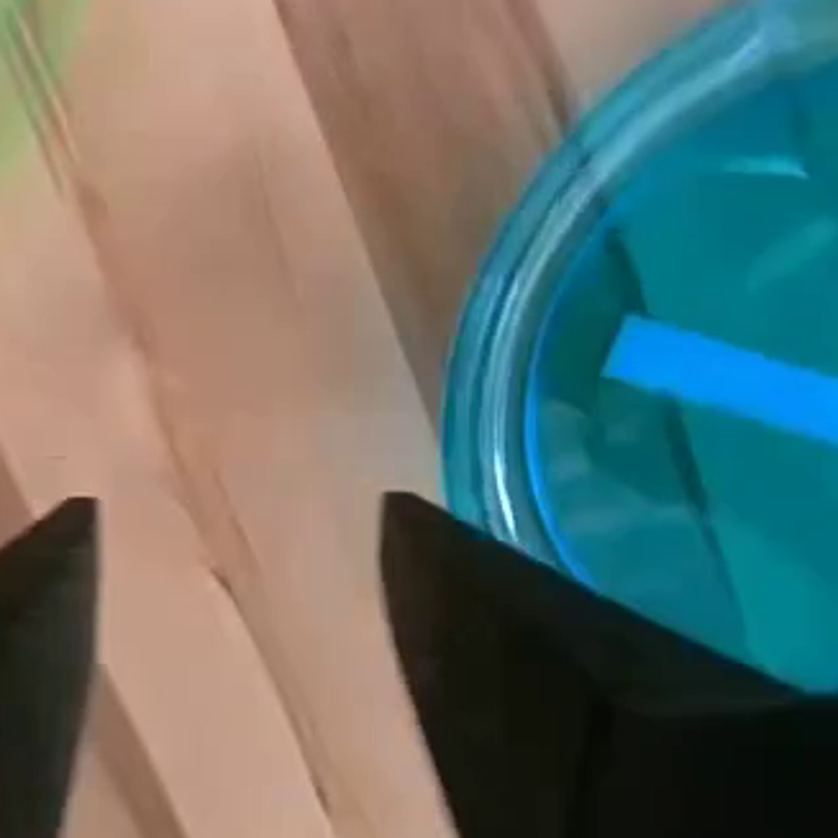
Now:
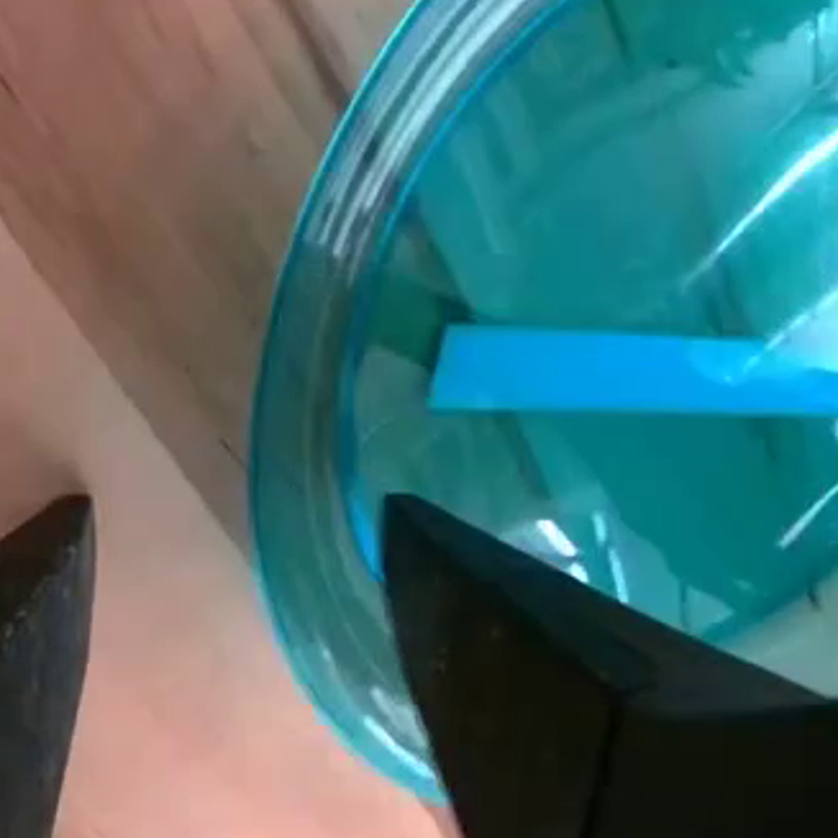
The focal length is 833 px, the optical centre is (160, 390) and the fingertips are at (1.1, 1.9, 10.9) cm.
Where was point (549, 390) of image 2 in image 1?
[711, 386]
